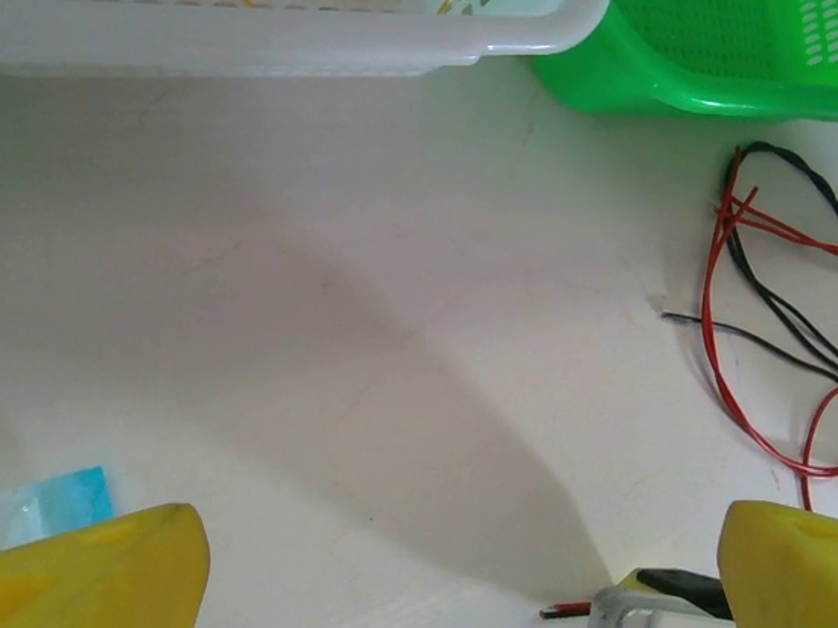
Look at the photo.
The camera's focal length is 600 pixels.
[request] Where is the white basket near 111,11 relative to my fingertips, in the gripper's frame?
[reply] The TCP reaches the white basket near 111,11 after a tool-frame translation of 9.5 centimeters left, 7.6 centimeters up and 11.0 centimeters forward.
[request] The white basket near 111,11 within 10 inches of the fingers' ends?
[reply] Yes.
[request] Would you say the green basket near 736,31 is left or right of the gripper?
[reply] Hmm, right.
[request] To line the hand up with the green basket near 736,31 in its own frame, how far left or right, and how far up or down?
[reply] Move the gripper 18.1 centimeters right and 6.9 centimeters up.
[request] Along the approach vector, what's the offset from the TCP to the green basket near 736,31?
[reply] Approx. 35.9 centimeters.
